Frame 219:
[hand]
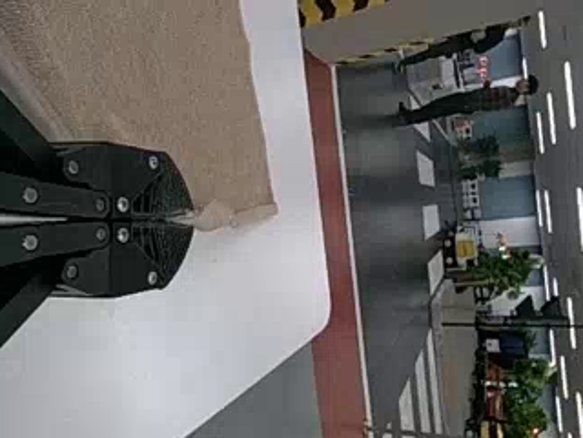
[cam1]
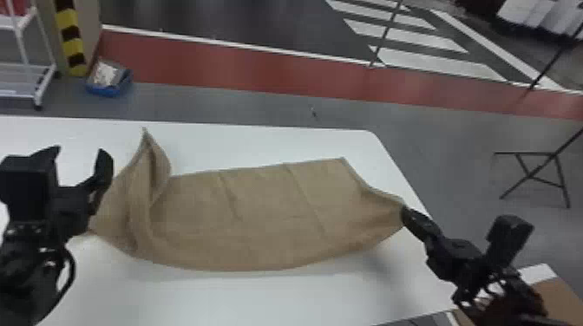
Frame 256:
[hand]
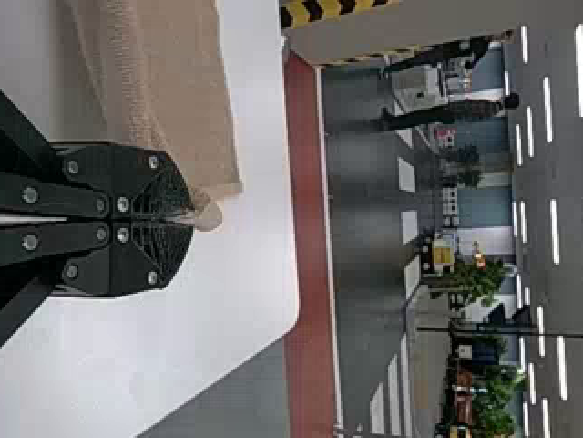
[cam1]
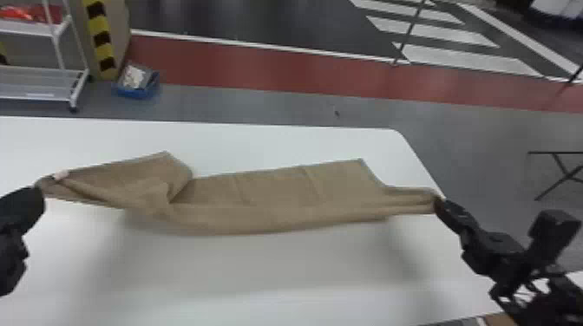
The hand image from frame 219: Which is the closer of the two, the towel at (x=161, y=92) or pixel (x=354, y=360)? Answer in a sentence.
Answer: Pretty sure it's the towel at (x=161, y=92).
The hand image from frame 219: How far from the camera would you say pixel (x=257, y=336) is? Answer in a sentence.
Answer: It's roughly 44.1 cm from the lens.
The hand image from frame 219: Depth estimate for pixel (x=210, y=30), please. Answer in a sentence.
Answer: Its depth is about 41.1 cm.
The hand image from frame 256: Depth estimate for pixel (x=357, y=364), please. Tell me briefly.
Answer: Around 379.4 cm.
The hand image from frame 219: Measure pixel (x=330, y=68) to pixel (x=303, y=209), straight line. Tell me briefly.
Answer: Around 286.3 cm, point to point.
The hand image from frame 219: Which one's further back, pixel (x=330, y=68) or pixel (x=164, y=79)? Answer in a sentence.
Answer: Pixel (x=330, y=68), it's more distant.
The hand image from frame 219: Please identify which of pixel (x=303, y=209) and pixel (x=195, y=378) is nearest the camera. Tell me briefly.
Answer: Pixel (x=195, y=378), by the look of it.
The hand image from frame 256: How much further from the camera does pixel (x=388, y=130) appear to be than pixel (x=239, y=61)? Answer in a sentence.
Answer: Pixel (x=388, y=130) is farther by 532.7 cm.
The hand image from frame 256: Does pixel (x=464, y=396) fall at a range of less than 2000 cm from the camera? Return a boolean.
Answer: True
